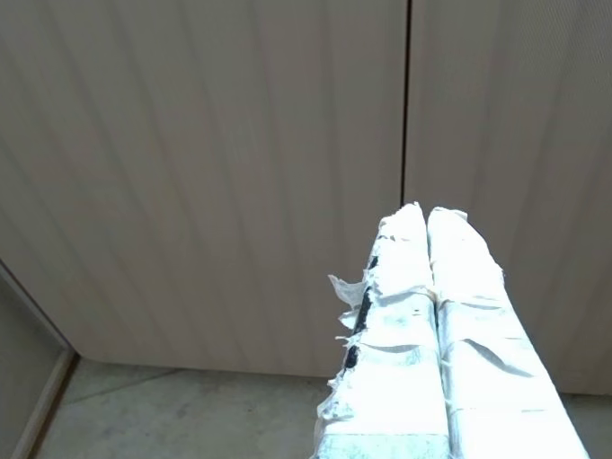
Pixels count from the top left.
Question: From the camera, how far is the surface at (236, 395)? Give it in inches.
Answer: about 32.1 in

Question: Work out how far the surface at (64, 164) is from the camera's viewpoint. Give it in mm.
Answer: about 525 mm

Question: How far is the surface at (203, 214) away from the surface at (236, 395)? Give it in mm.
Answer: about 363 mm

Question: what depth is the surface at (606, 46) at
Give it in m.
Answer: about 0.358 m

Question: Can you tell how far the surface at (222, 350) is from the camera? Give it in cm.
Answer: about 74.8 cm

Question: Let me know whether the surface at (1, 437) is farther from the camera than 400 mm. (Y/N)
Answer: Y

